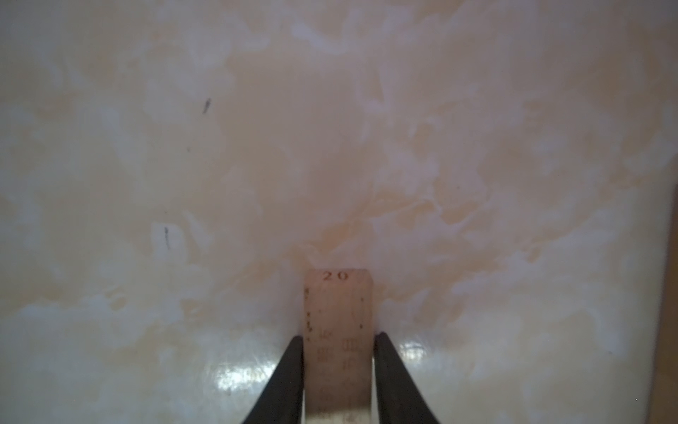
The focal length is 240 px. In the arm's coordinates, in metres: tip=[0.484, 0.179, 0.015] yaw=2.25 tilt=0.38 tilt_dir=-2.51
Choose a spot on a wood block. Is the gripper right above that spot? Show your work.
Wood block: at (339, 301)
Spot straight below the gripper: (337, 348)
Gap right in the image ≈ 0.000 m
Gap up in the image ≈ 0.024 m
Image right, in the arm's axes = (cos(yaw), sin(yaw)) = (cos(2.25), sin(2.25)) = (-0.628, 0.778)
Image up, in the arm's axes = (-sin(yaw), cos(yaw)) = (-0.778, -0.628)
Move = gap right × image right + gap up × image up = 0.000 × (-0.628, 0.778) + 0.024 × (-0.778, -0.628) = (-0.019, -0.015) m
Goal = tip + move = (0.484, 0.179) + (-0.019, -0.015) = (0.465, 0.164) m
Distance to move = √((-0.019)² + (-0.015)²) = 0.024 m
Lined up (within 0.02 m)? 0.024 ≥ 0.02, so no
